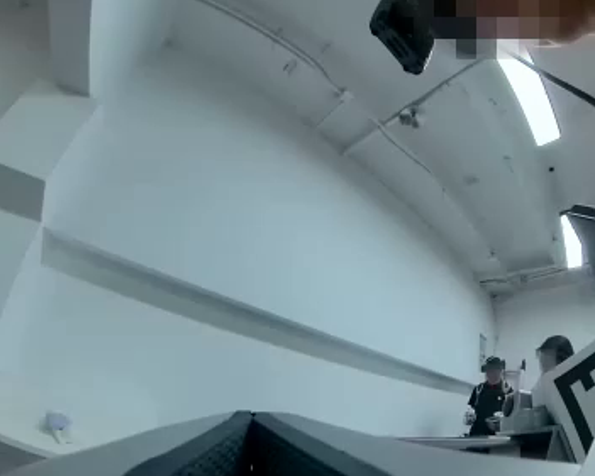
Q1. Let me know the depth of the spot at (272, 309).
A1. 1.37 m

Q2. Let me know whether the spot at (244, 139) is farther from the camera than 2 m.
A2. no

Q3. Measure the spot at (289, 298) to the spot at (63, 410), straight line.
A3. 1.27 m

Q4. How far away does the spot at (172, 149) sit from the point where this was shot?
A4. 1.31 m

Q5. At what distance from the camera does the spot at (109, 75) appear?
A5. 1.05 m

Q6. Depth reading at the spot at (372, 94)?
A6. 1.86 m

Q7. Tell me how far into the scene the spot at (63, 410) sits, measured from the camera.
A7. 0.59 m

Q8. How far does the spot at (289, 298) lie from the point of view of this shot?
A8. 1.46 m

